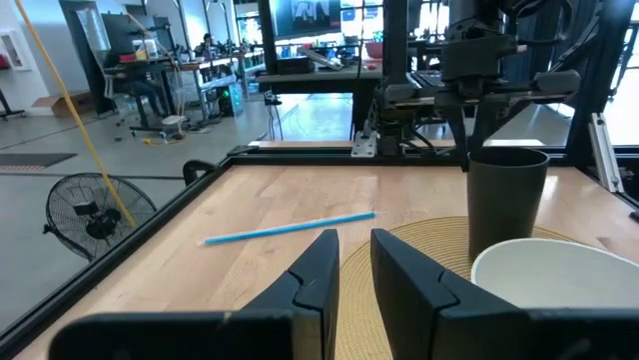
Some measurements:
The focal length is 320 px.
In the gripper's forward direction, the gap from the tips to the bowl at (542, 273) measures 16 centimeters.
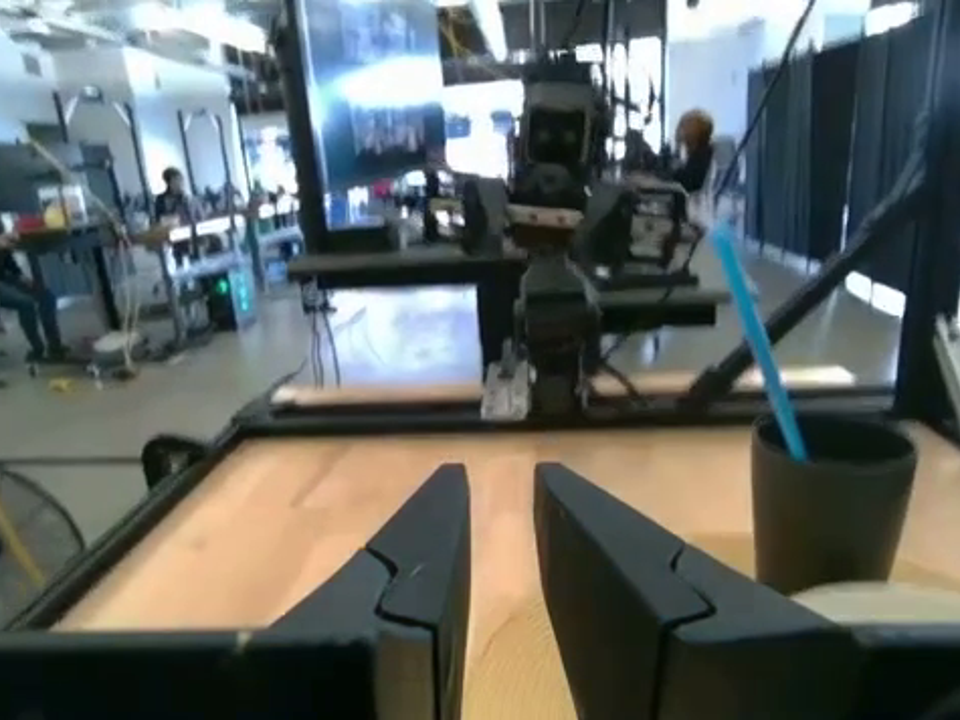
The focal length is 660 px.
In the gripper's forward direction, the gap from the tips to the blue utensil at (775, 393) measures 18 centimeters.
